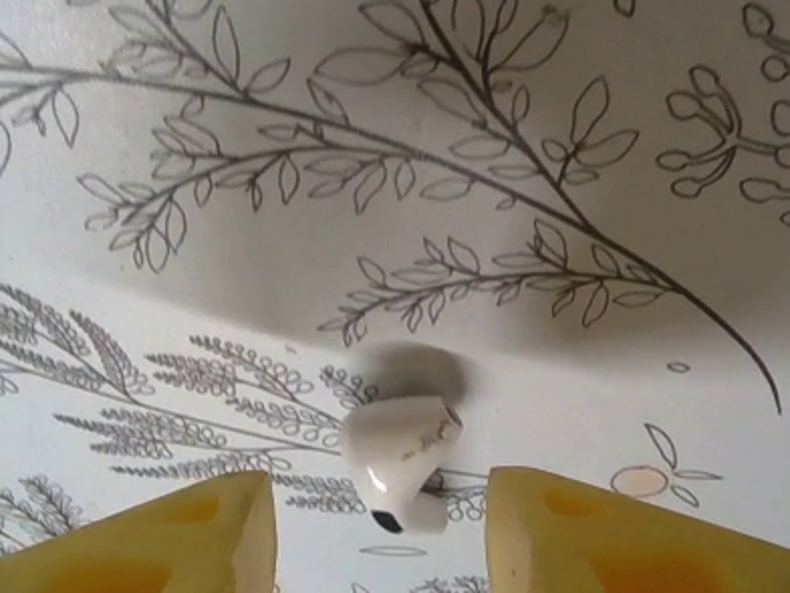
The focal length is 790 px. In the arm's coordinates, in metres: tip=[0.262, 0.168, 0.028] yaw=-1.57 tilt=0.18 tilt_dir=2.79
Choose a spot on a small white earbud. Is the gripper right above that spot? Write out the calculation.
Small white earbud: pixel (398, 442)
Spot straight below the gripper: (385, 400)
Gap right in the image ≈ 0.001 m
Gap up in the image ≈ -0.005 m
Image right, in the arm's axes = (cos(yaw), sin(yaw)) = (cos(-1.57), sin(-1.57)) = (0.001, -1.000)
Image up, in the arm's axes = (-sin(yaw), cos(yaw)) = (1.000, 0.001)
Move = gap right · image right + gap up · image up = 0.001 · (0.001, -1.000) + (-0.005) · (1.000, 0.001) = (-0.005, -0.001) m
Target = tip + move = (0.262, 0.168) + (-0.005, -0.001) = (0.257, 0.167) m
Distance to move = √((-0.005)² + (-0.001)²) = 0.005 m
Lined up (within 0.02 m)? 0.005 < 0.02, so yes
